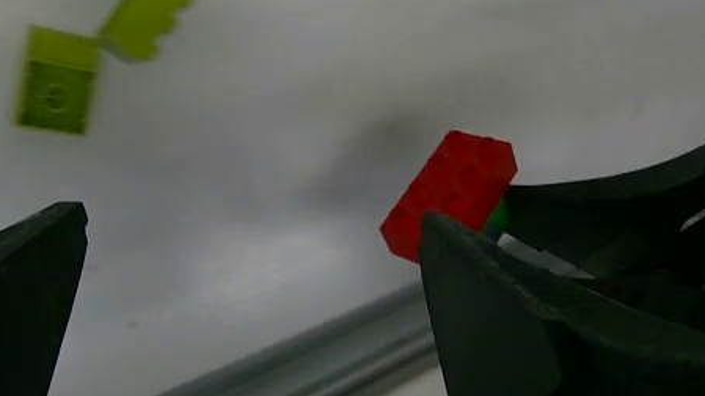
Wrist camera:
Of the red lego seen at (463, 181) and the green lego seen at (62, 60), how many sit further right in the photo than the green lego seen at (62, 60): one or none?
One
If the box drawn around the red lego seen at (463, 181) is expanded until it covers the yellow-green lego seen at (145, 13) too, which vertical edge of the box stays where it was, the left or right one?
Right
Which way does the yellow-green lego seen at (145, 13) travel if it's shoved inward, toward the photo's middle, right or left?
Right
